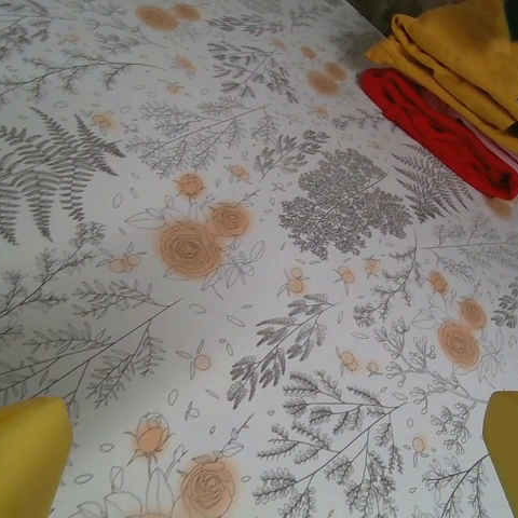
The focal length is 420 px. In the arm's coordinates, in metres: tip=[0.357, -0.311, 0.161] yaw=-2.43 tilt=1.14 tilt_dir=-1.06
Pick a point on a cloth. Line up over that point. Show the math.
Cloth: pixel (450, 140)
Going straight down, the gripper lands at: (166, 498)
Offset right in the picture ≈ 0.256 m
Offset up in the picture ≈ 0.349 m
Picture right, in the arm's axes = (cos(yaw), sin(yaw)) = (cos(-2.43), sin(-2.43)) = (-0.757, -0.653)
Picture up, in the arm's axes = (-sin(yaw), cos(yaw)) = (0.653, -0.757)
Move = offset right × picture right + offset up × picture up = 0.256 × (-0.757, -0.653) + 0.349 × (0.653, -0.757) = (0.034, -0.431) m
Goal = tip + move = (0.357, -0.311) + (0.034, -0.431) = (0.391, -0.742) m
Length of the move = √(0.034² + (-0.431)²) = 0.432 m
Lined up before moving (within 0.02 m)? 0.432 ≥ 0.02, so no
